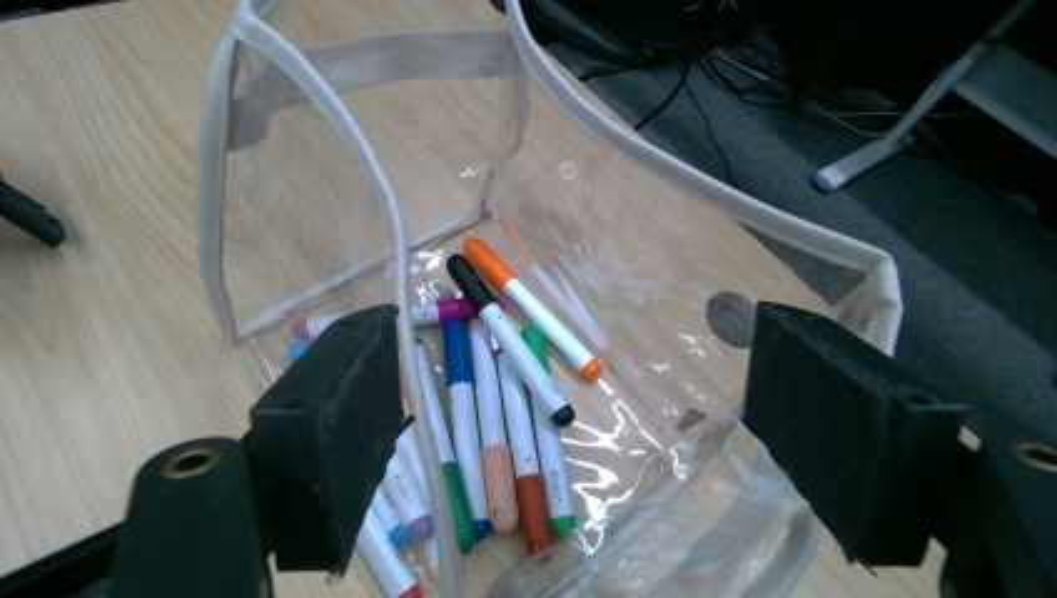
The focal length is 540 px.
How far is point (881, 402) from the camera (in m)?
0.066
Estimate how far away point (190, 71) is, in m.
0.451
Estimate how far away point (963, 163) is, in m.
1.717
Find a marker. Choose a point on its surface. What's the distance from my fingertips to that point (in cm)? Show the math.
Where the fingertips would meet: at (570, 330), depth ≈ 11.2 cm
Marker: at (534, 374), depth ≈ 33.3 cm
Ahead = object depth - fingertip depth = 33.3 - 11.2 = 22.1 cm
Right of the fingertips ≈ -0.4 cm
Down from the fingertips ≈ 4.0 cm
Total distance = √(ahead² + right² + down²) = √(22.1² + (-0.4)² + 4.0²) = 22.5 cm
